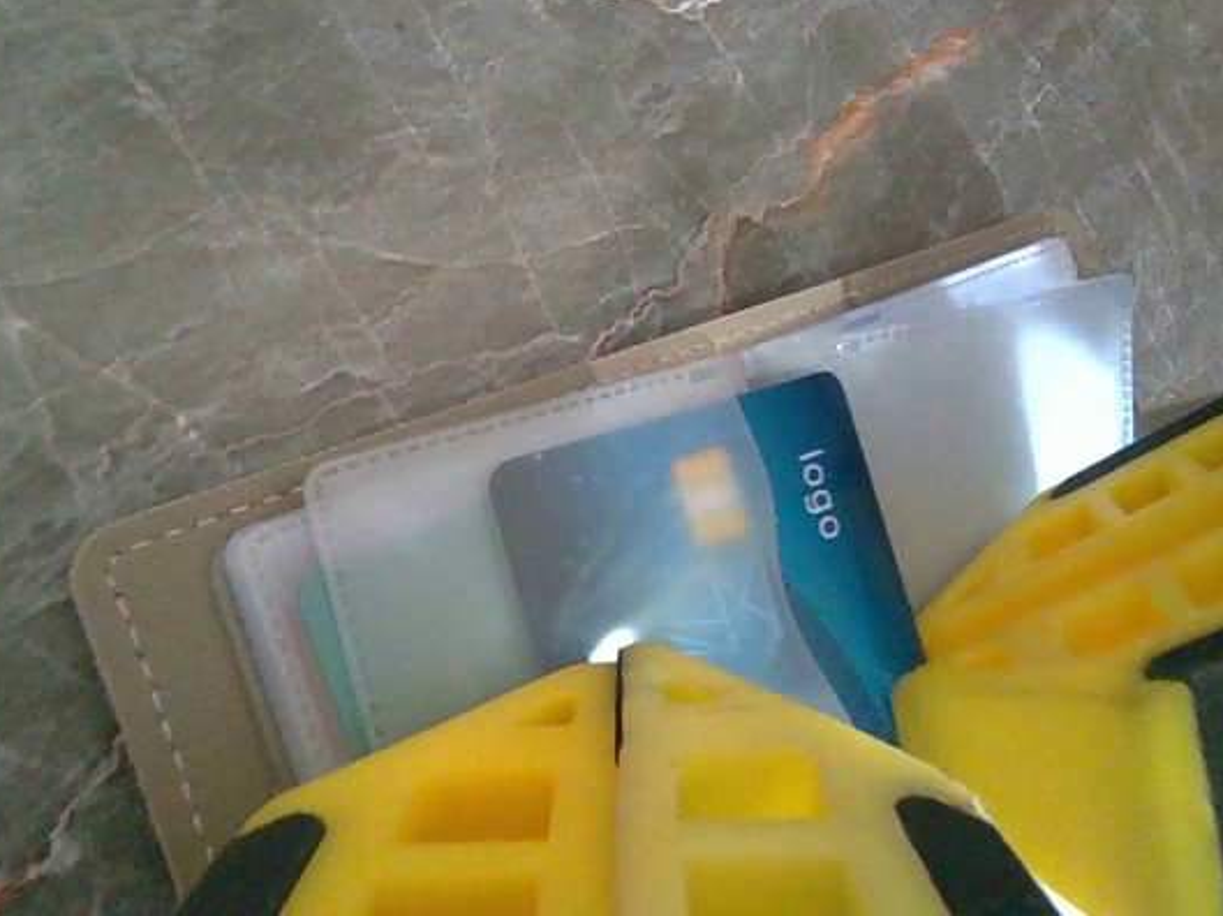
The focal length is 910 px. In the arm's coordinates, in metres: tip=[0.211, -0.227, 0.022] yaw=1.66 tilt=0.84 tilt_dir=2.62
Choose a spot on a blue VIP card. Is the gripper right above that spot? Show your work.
Blue VIP card: at (717, 533)
Spot straight below the gripper: (565, 682)
Offset right in the image ≈ 0.018 m
Offset up in the image ≈ 0.017 m
Image right, in the arm's axes = (cos(yaw), sin(yaw)) = (cos(1.66), sin(1.66)) = (-0.089, 0.996)
Image up, in the arm's axes = (-sin(yaw), cos(yaw)) = (-0.996, -0.089)
Move = offset right × image right + offset up × image up = 0.018 × (-0.089, 0.996) + 0.017 × (-0.996, -0.089) = (-0.019, 0.016) m
New position = tip + move = (0.211, -0.227) + (-0.019, 0.016) = (0.192, -0.211) m
Distance to move = √((-0.019)² + 0.016²) = 0.025 m
Lined up (within 0.02 m)? 0.025 ≥ 0.02, so no
